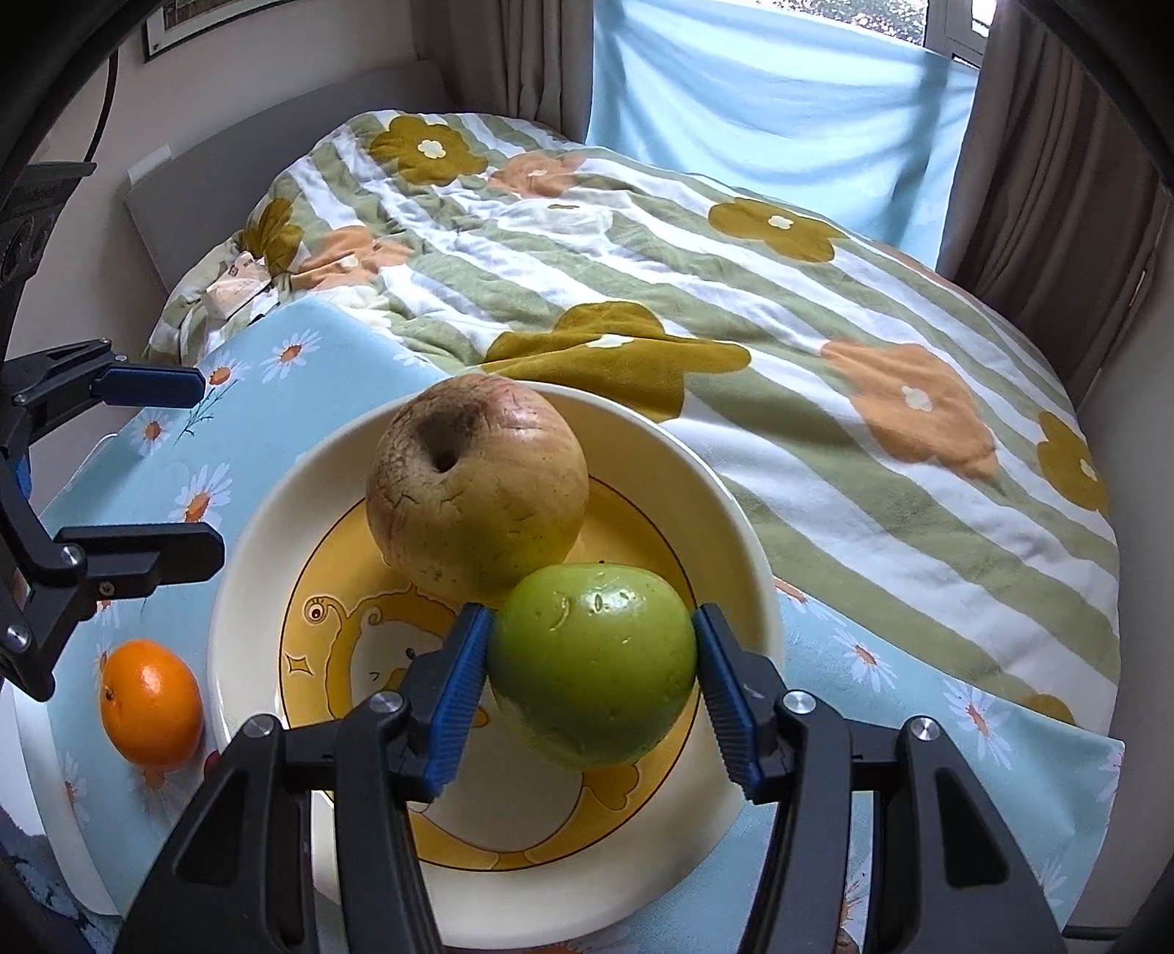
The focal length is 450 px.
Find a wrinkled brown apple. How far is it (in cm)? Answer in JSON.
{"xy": [478, 472], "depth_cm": 11.4}
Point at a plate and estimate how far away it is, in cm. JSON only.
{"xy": [536, 853], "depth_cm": 10.9}
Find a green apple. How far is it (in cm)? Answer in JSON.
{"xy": [593, 647], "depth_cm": 9.7}
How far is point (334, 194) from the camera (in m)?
0.74
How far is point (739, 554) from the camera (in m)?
0.14
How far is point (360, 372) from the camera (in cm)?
24.2
